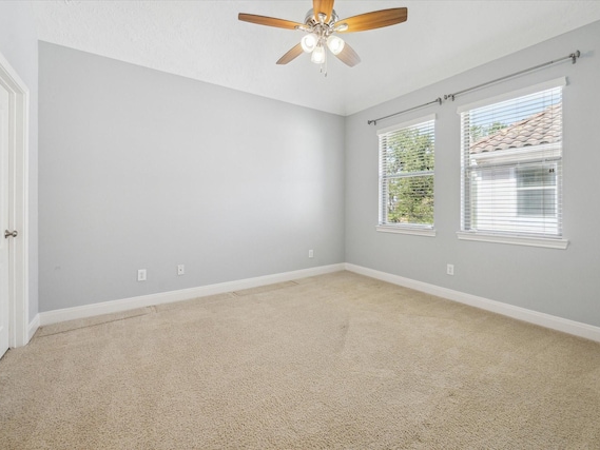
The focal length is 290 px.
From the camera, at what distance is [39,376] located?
189cm

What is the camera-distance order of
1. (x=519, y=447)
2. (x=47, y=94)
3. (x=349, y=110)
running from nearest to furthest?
(x=519, y=447) → (x=47, y=94) → (x=349, y=110)

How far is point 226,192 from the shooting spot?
12.4 feet

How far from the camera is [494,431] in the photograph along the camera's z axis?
4.90 ft

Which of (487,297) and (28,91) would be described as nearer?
(28,91)

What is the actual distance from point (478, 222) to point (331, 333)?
216cm

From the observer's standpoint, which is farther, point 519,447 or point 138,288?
point 138,288

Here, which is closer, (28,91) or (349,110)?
(28,91)

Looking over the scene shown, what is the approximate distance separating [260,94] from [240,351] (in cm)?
333

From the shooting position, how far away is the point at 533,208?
2944mm

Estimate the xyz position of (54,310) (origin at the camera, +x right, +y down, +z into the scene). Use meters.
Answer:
(-2.41, 0.83, 2.75)

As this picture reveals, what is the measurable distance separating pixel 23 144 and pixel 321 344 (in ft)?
9.57

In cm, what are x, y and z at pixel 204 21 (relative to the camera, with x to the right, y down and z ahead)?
(-94, -199, 279)

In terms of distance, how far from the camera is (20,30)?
220cm

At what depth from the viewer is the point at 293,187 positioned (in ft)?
14.6

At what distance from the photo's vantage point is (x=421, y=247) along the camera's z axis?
3.90 meters

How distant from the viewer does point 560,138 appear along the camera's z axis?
2.72 meters

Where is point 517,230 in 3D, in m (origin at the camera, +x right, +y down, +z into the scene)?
(2.25, 0.05, 3.05)

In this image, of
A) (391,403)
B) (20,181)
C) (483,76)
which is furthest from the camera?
(483,76)

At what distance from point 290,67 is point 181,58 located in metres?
1.32

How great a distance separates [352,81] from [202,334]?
3.79 metres

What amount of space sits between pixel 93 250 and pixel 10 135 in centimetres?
121

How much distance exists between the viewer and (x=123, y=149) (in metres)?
3.06
